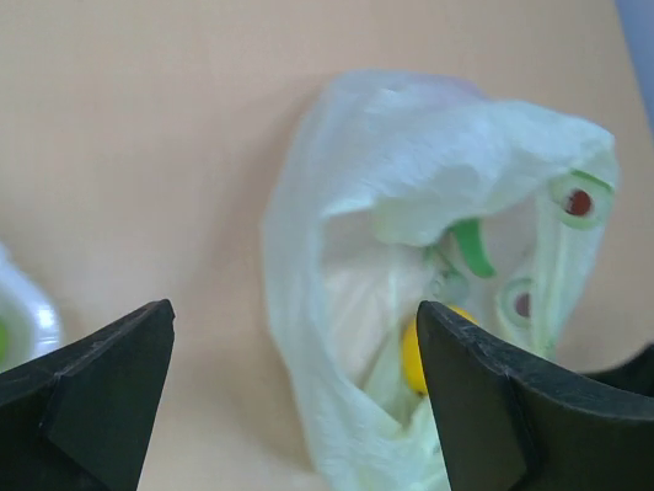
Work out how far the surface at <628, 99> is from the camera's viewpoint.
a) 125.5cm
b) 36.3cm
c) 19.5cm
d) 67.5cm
d
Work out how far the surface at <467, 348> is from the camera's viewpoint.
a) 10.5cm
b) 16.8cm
a
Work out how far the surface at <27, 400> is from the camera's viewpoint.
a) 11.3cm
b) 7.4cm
b
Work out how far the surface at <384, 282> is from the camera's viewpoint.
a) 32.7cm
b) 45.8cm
b
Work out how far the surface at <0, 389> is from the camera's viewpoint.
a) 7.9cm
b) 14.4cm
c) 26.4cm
a
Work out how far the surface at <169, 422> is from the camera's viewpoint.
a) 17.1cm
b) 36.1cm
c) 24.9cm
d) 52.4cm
b
